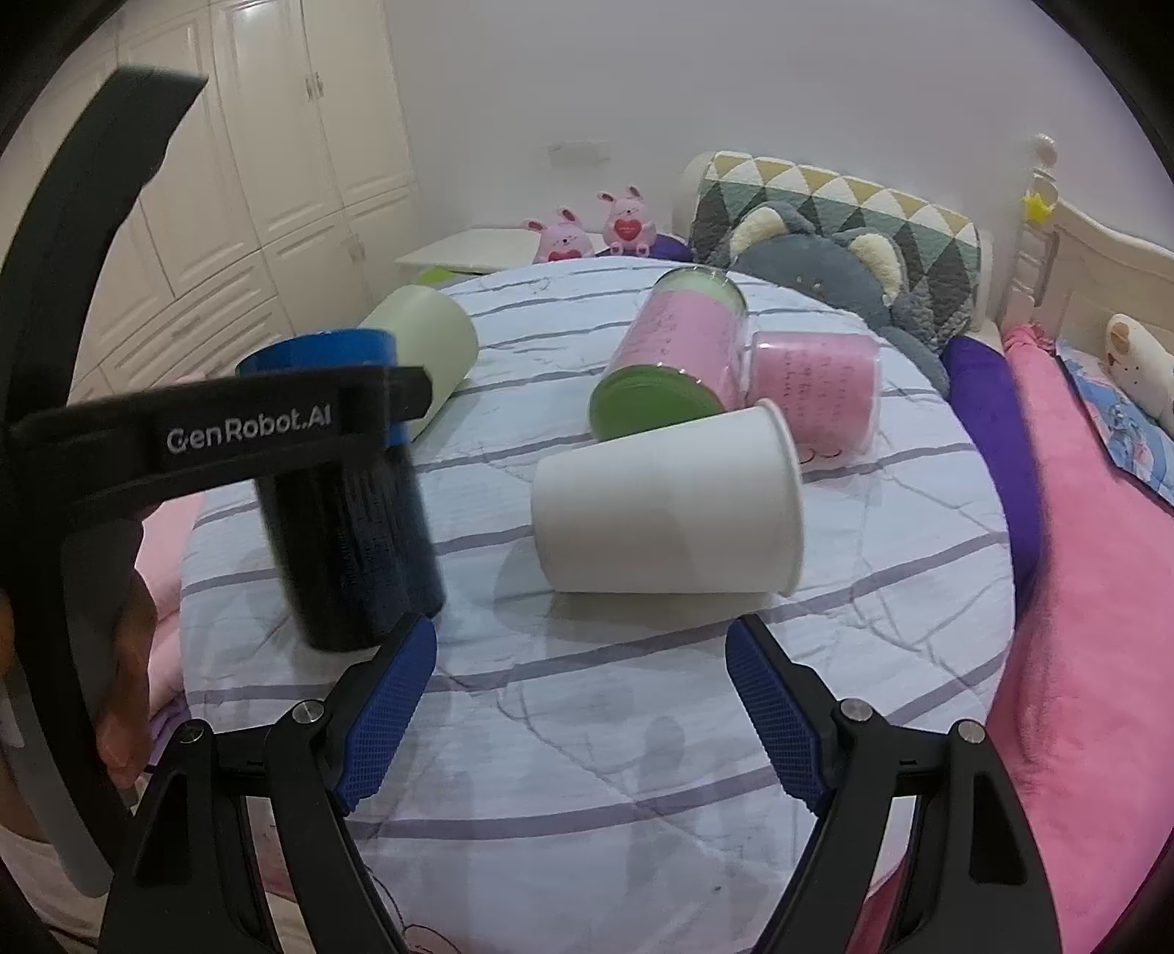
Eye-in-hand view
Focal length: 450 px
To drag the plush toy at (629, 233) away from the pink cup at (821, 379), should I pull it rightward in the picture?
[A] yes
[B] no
B
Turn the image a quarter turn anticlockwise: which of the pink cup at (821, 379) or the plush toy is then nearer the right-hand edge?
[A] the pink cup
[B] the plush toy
A
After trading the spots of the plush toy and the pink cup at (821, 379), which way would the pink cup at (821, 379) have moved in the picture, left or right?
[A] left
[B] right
A
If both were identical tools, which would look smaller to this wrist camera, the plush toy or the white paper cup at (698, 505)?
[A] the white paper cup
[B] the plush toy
B
